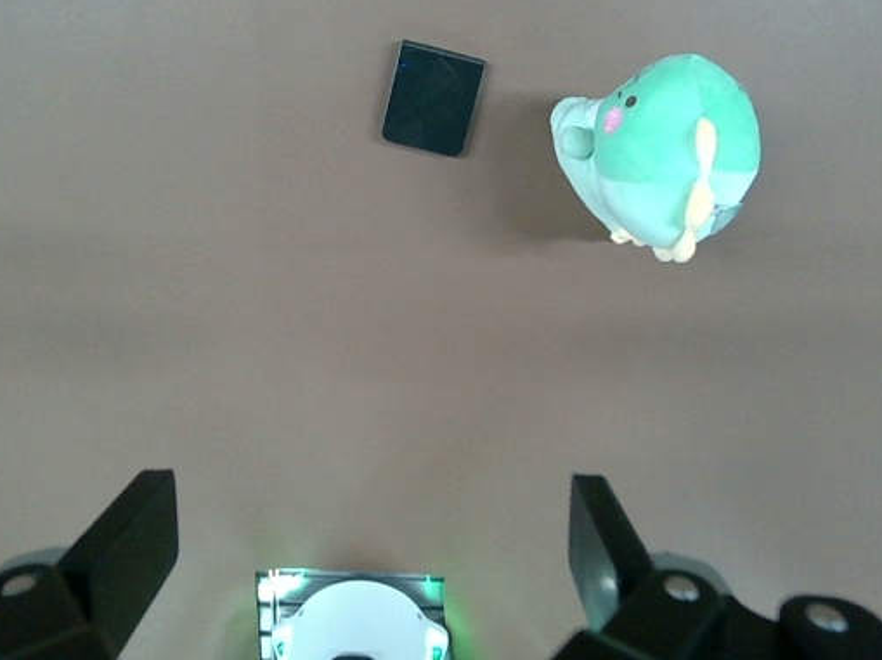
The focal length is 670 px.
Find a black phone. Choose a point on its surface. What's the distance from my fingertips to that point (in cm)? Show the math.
Where the fingertips would meet: at (379, 491), depth ≈ 16.4 cm
Black phone: at (437, 84), depth ≈ 56.1 cm
Ahead = object depth − fingertip depth = 56.1 − 16.4 = 39.7 cm
Right of the fingertips ≈ 2.2 cm
Down from the fingertips ≈ -19.6 cm
Straight-line distance = √(ahead² + right² + down²) = √(39.7² + 2.2² + (-19.6)²) = 44.3 cm
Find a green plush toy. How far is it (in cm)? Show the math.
Location: (659, 156)
Edge pixels: (633, 78), (698, 239)
Size in the image = √((698 − 633)² + (239 − 78)²) = 174 px
Real size ≈ 11.1 cm
Depth = focal length × real size ÷ size in the image = 670 × 11.1 ÷ 174 = 42.7 cm
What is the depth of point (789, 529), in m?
0.687
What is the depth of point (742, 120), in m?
0.410
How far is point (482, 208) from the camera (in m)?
0.596
